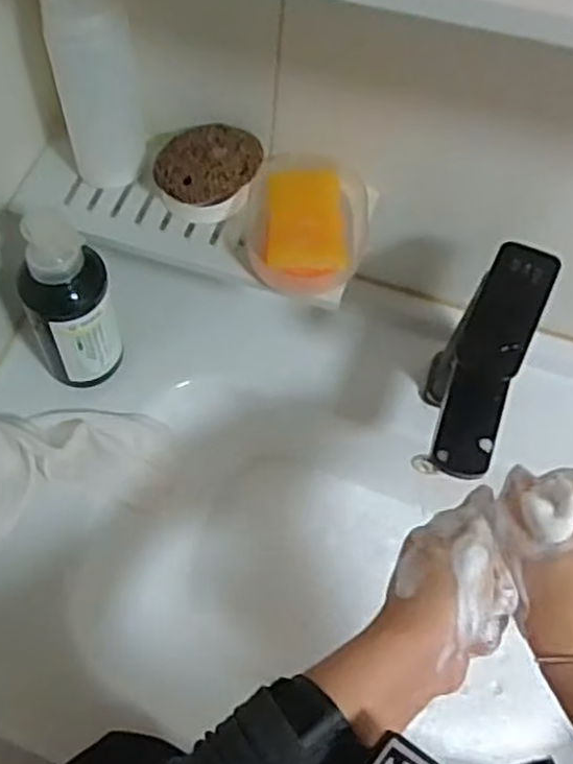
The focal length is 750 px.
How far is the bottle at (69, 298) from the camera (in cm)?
61.8
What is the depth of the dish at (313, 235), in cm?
58.0
